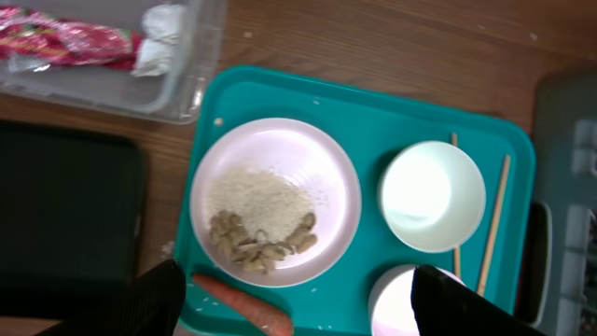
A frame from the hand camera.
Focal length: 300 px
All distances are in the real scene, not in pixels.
the point at <33, 242> distance from the point at <572, 166> ... 60 cm
straight-line distance the point at <546, 254> to the point at <388, 130> ... 24 cm
the point at <33, 242> depth from viewpoint ... 32 cm
range to the point at <170, 281> ... 9 cm
the point at <143, 245> distance from lens ... 34 cm
distance from camera to the point at <388, 130> ... 37 cm
the point at <572, 166> depth (from camera) ... 34 cm
